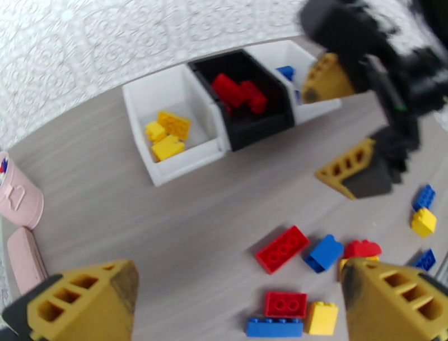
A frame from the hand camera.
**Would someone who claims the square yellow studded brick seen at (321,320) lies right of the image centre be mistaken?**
no

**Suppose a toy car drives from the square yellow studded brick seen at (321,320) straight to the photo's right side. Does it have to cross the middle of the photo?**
no

